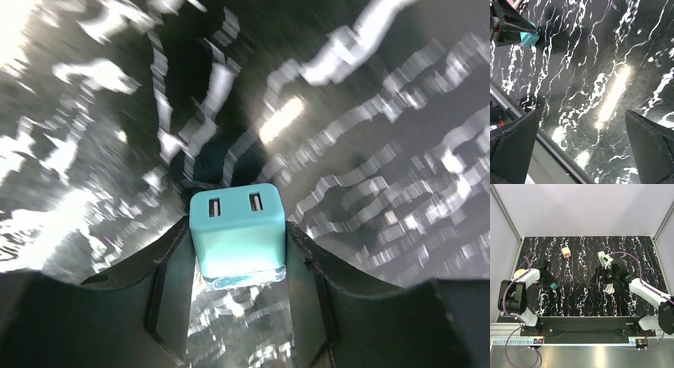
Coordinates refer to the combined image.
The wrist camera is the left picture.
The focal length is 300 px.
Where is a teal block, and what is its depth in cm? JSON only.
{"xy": [236, 230], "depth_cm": 12.2}
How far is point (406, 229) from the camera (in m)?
0.211
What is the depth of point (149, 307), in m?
0.068
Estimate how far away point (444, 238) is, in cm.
23.4
